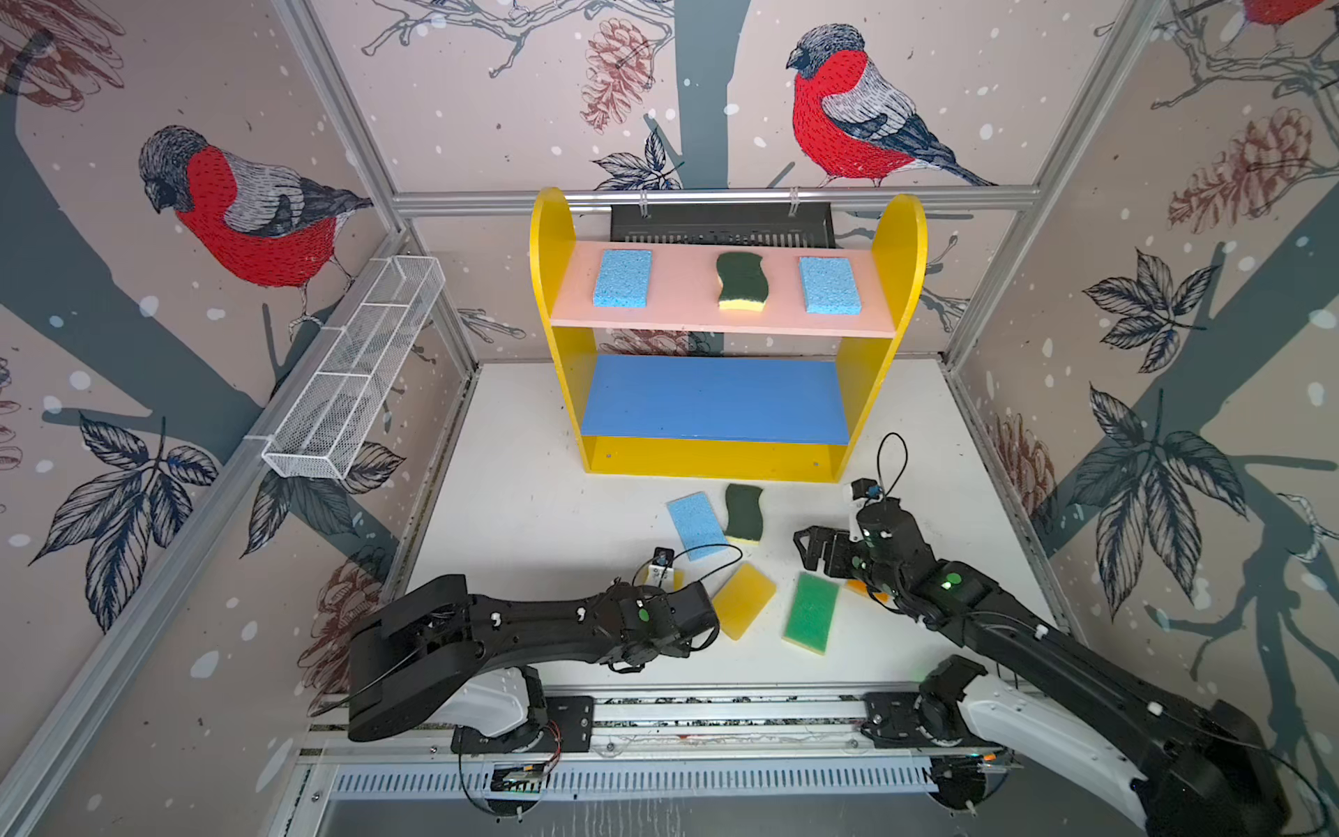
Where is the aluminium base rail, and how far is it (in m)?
(608, 720), 0.762 m
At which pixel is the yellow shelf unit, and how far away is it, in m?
(743, 415), 0.961 m
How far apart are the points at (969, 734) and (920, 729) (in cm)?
11.0
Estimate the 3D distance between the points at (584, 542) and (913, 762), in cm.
61.6
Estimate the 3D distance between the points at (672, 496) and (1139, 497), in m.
0.734
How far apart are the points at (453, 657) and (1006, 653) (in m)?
0.537
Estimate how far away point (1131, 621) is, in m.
0.770
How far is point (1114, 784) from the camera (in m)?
0.473
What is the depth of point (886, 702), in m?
0.757
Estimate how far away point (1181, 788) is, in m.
0.394
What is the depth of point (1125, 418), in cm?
76.6
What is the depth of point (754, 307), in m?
0.732
